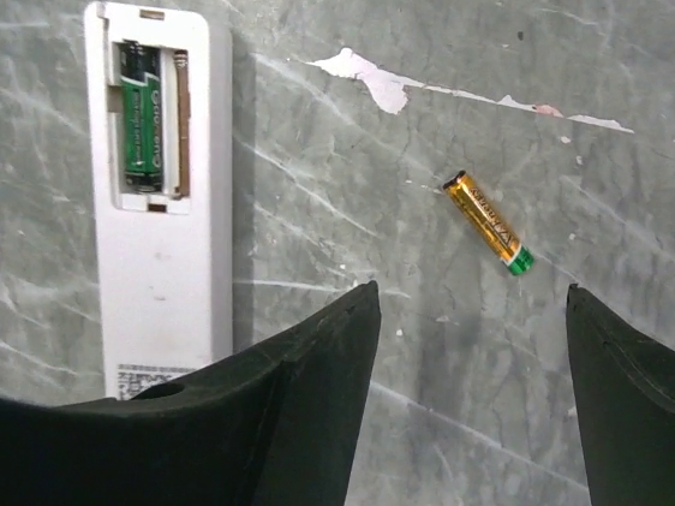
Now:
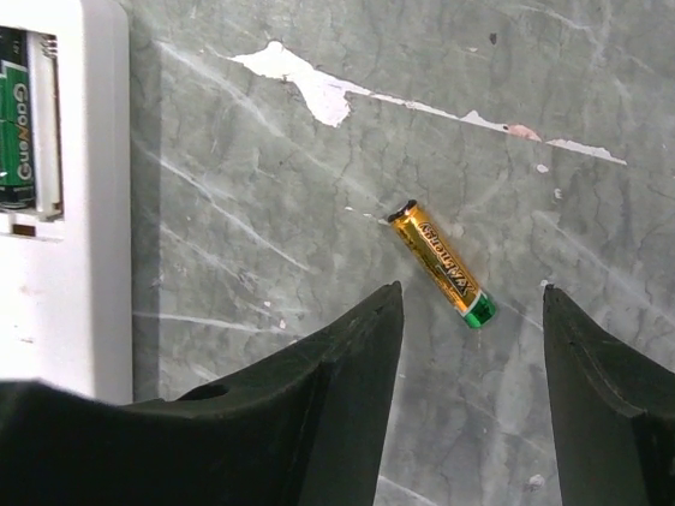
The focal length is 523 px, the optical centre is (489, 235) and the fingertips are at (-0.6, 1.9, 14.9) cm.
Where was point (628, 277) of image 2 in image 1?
[641, 227]
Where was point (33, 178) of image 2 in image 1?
[162, 166]
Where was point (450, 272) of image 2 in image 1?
[496, 228]
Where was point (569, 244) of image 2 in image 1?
[591, 202]
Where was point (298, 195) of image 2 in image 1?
[367, 172]
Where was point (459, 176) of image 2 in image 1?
[498, 149]
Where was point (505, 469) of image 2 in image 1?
[546, 403]
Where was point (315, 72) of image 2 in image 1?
[379, 71]
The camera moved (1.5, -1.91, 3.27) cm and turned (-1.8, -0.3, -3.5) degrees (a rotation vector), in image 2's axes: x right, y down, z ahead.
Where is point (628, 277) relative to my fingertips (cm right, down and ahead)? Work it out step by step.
In image 1: (641, 227)
Lens distortion: small
Corrected for the turn = (641, 227) rotated by (1.8, 0.3, 3.5) degrees = (645, 220)
Shift in y = 220 - 277 = -57 px
Pixels from centre = 220 - 235 = -15 px
Depth = (focal length × move down - pixels from centre × move ahead) / shift = (523 × (-1.91) - (-15) × 3.27) / (-57) = (-998.93 - (-49.05)) / (-57) = -949.88 / (-57) = 16.7 cm
Right of the camera = (x - centre x) × depth / focal length = (628 - 489) × 16.7 / 523 = 4.4 cm
Down from the camera = (y - centre y) × depth / focal length = (277 - 235) × 16.7 / 523 = 1.3 cm
From the fingertips = (right, down, depth) - fingertips = (4.4, 1.3, 16.7) - (-0.6, 1.9, 14.9) = (5.0, -0.6, 1.8) cm
Between the fingers? no
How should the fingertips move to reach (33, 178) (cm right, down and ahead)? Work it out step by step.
In image 1: (162, 166)
Lens distortion: small
Corrected for the turn = (162, 166) rotated by (1.8, 0.3, 3.5) degrees = (169, 130)
Shift in x = 169 - 33 = 136 px
Pixels from centre = 169 - 489 = -320 px
Depth = (focal length × move right - pixels from centre × move ahead) / shift = (523 × 1.5 - (-320) × 3.27) / 136 = (784.5 - (-1046.4)) / 136 = 1830.9 / 136 = 13.5 cm
Right of the camera ≈ -12.0 cm
Down from the camera ≈ -1.5 cm
From the fingertips = (right, down, depth) - fingertips = (-12.0, -1.5, 13.5) - (-0.6, 1.9, 14.9) = (-11.4, -3.4, -1.4) cm
Between the fingers? no
